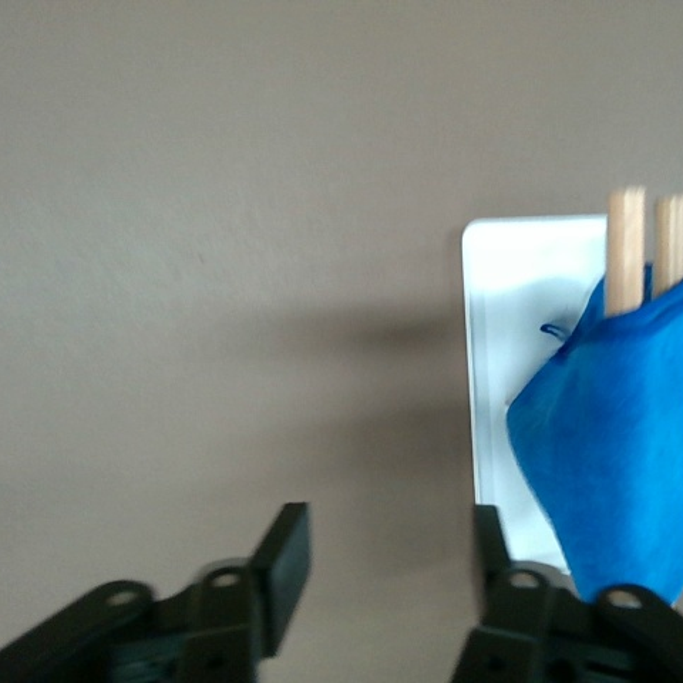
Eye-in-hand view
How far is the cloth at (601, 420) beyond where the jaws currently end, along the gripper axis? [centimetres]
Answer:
Close to 7.9 centimetres.
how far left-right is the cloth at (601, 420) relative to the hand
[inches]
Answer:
Around 3.4 inches to the right.
